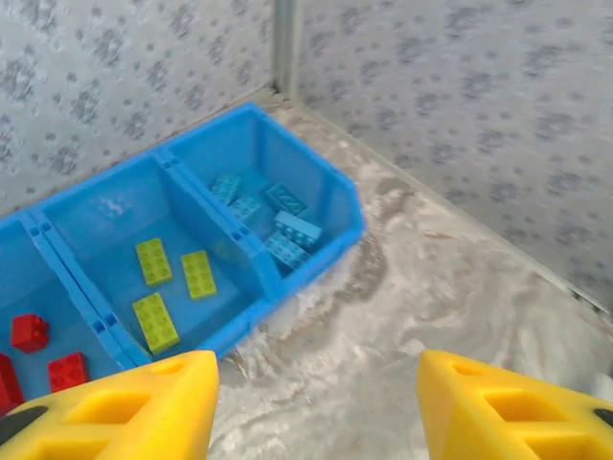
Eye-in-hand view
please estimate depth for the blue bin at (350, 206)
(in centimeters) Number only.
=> 48
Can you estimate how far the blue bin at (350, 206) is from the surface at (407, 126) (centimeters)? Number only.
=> 26
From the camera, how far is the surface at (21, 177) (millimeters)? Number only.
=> 506
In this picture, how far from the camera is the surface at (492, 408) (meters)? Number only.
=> 0.06
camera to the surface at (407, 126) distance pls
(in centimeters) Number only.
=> 65
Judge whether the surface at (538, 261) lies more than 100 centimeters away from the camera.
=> nope
